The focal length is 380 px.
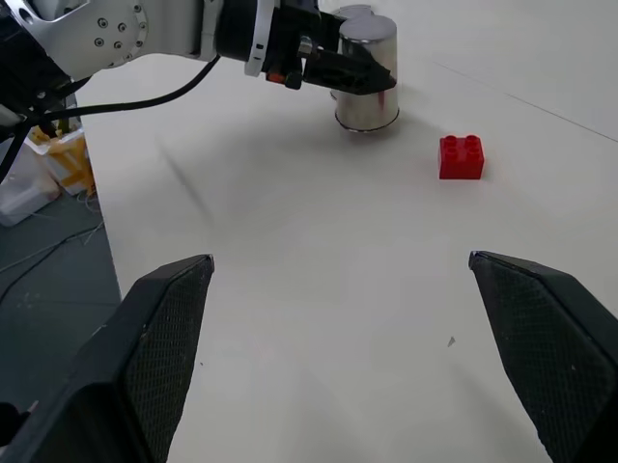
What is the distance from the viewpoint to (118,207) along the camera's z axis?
1.091ft

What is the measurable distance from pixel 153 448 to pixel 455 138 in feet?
0.949

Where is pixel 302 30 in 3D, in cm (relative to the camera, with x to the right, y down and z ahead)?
(-0.1, -14.0, 26.4)

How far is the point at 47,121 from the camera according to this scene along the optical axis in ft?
0.846

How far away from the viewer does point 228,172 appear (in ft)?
1.118

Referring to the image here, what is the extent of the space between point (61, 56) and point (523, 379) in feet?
0.956

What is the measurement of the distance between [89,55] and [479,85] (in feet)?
1.130

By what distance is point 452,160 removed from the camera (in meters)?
0.283

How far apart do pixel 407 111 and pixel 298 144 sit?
11.0 centimetres

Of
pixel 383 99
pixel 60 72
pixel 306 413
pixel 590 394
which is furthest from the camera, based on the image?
pixel 383 99

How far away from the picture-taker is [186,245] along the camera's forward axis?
28.7 centimetres

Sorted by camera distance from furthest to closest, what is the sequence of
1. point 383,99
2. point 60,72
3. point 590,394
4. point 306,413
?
1. point 383,99
2. point 60,72
3. point 306,413
4. point 590,394

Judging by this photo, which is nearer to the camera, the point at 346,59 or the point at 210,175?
the point at 346,59

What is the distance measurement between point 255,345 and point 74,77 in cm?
21.0

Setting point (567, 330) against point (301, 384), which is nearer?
point (567, 330)

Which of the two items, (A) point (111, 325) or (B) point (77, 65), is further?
(B) point (77, 65)

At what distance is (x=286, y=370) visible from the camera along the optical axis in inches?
8.21

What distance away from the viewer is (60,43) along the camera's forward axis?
0.765 ft

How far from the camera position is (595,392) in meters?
0.059

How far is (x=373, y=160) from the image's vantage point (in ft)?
1.054

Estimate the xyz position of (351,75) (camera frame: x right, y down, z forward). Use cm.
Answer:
(3.4, -11.4, 27.8)

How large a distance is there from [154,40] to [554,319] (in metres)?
0.283

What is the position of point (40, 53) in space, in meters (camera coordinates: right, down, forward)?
(-0.163, -0.110, 0.232)
